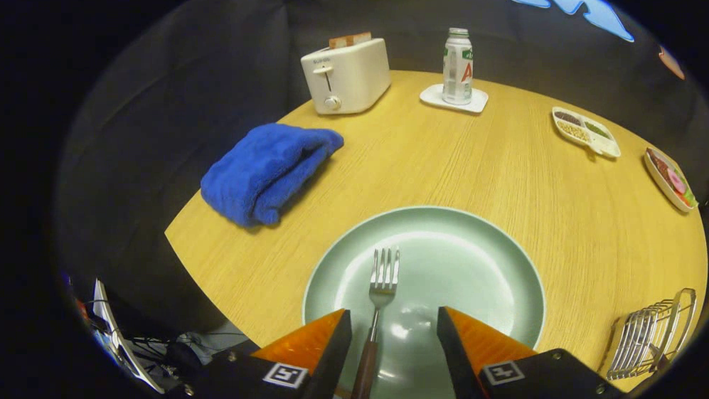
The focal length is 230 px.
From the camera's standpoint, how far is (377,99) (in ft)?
1.420

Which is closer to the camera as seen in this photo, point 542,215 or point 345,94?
point 542,215

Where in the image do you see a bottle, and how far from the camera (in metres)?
(458, 66), 0.326 metres

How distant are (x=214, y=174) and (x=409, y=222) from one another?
0.292 m

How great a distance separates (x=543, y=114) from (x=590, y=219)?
0.310 metres

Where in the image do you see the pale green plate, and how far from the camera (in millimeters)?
(476, 269), 173 millimeters

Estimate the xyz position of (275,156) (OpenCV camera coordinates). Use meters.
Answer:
(-0.099, -0.062, 0.268)

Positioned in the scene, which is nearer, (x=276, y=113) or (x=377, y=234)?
(x=377, y=234)

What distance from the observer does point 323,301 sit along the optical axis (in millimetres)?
182

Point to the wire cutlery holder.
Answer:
(651, 336)

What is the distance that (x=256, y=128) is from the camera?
1.084ft

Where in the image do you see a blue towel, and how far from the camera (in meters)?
(267, 169), 0.258 meters

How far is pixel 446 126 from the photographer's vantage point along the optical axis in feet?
1.138

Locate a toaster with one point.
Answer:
(346, 75)

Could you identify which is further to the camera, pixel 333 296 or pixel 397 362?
pixel 333 296

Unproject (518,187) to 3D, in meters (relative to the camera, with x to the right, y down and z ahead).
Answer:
(0.200, -0.022, 0.232)

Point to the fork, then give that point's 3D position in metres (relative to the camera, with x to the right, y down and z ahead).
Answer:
(377, 318), at (0.015, 0.111, 0.163)

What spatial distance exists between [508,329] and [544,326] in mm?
45

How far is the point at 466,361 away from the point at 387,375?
0.102m

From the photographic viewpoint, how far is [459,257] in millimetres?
187

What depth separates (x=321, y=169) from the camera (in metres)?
0.336

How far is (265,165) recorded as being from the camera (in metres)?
0.262

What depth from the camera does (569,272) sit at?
14.2cm
